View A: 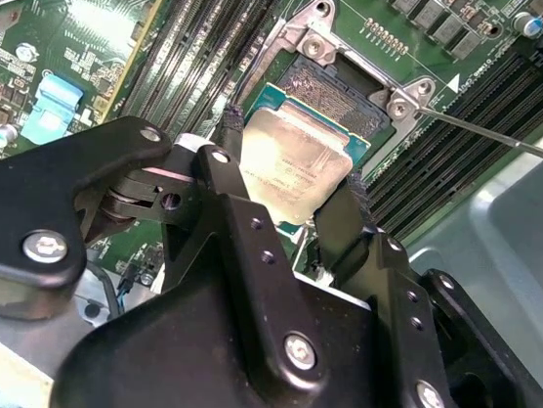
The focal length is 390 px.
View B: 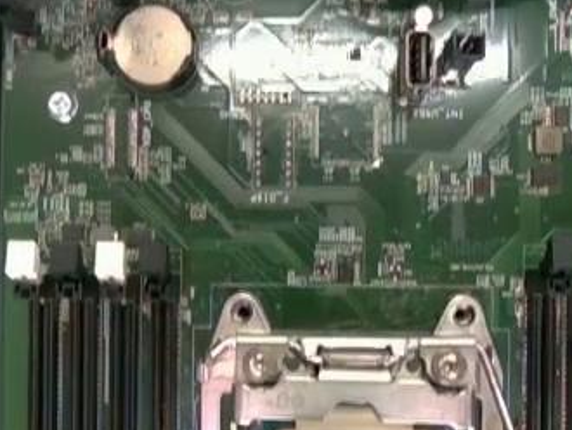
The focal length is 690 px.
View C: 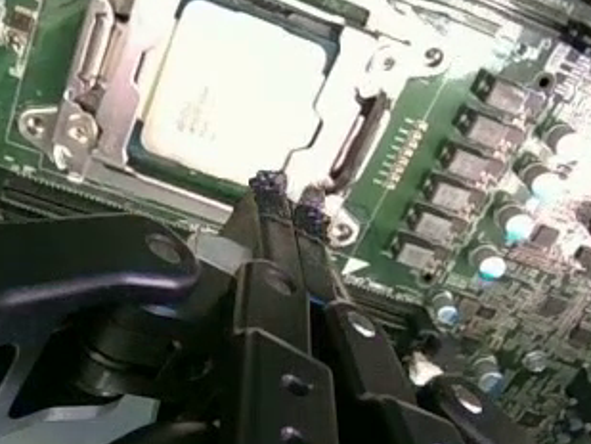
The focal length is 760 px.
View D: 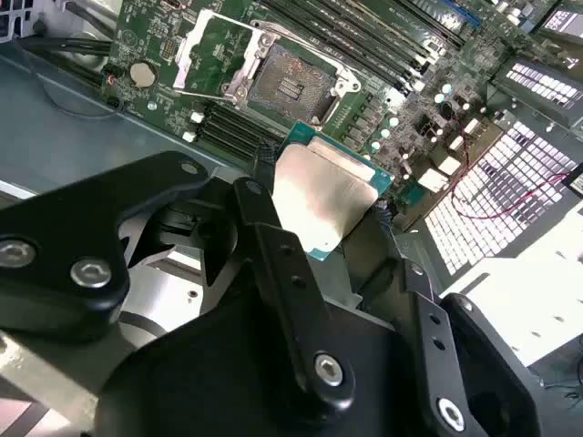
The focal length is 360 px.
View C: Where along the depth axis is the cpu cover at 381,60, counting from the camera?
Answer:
203 millimeters
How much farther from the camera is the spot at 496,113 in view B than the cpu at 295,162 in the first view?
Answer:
34 millimeters
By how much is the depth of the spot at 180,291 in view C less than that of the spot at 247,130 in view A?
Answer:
29 millimeters
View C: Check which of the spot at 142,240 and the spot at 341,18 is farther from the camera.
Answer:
the spot at 341,18
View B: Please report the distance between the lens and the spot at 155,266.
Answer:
157 millimeters
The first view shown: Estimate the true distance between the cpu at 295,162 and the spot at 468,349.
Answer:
79 millimeters
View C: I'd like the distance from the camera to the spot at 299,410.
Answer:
87 millimeters
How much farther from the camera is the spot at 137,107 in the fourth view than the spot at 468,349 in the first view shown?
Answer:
220 millimeters
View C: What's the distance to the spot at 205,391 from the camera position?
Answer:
103 millimeters
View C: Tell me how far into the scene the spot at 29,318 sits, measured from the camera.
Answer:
88 millimeters
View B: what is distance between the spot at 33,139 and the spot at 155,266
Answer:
51 millimeters
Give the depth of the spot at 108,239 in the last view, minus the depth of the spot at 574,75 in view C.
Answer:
-148 millimeters
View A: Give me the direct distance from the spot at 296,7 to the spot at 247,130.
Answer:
54 millimeters
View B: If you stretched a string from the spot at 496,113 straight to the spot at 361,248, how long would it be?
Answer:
49 millimeters
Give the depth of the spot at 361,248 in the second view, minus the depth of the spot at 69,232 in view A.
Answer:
109 millimeters
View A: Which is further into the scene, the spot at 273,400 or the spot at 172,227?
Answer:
the spot at 172,227
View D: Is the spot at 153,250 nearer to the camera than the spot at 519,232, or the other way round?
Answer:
the spot at 153,250
